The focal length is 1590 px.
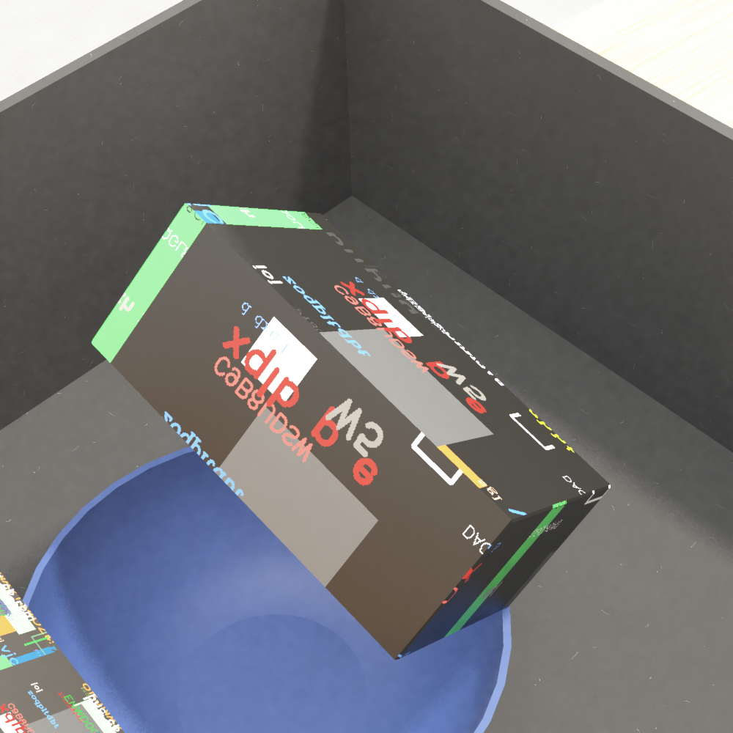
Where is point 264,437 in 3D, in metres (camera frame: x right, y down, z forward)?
(-0.035, 0.024, 0.544)

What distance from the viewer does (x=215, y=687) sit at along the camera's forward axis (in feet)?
2.127

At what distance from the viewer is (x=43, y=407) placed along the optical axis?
75.7 centimetres

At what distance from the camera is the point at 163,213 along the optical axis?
0.749 m

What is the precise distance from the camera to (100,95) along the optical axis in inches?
26.68

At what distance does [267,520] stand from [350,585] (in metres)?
0.038

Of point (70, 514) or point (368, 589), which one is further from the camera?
point (70, 514)

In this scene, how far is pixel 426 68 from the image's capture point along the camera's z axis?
74.1 centimetres

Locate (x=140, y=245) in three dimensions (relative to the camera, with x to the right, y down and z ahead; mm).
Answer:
(-107, -57, 749)

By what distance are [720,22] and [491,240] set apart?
10.82 inches

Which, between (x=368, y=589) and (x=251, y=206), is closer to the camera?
(x=368, y=589)

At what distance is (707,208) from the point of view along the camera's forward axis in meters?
0.652

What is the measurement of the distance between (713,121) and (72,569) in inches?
12.31

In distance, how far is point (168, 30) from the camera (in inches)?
27.00

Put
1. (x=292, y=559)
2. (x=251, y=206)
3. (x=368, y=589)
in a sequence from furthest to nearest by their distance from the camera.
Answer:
(x=251, y=206) → (x=292, y=559) → (x=368, y=589)

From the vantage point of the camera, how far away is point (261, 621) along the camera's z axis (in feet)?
2.195

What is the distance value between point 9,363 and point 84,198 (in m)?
0.086

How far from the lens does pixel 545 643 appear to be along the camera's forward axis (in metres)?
0.663

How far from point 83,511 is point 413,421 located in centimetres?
18.6

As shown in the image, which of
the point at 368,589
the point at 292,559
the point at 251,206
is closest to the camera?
the point at 368,589

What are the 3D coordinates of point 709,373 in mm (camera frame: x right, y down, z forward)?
(153, 3, 710)

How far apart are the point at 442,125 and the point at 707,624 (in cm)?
26.3
